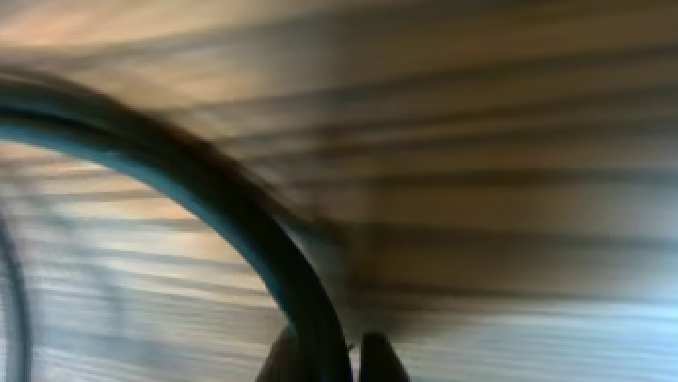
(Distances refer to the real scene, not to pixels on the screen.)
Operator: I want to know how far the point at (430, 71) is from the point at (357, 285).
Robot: 4.0 cm
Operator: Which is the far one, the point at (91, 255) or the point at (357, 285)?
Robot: The point at (91, 255)
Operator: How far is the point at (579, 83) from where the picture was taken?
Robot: 5.9 cm
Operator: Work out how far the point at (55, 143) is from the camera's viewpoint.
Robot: 9.8 cm
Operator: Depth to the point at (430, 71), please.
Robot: 6.5 cm
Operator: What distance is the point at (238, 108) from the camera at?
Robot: 8.1 cm
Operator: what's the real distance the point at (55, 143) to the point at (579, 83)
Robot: 7.7 cm
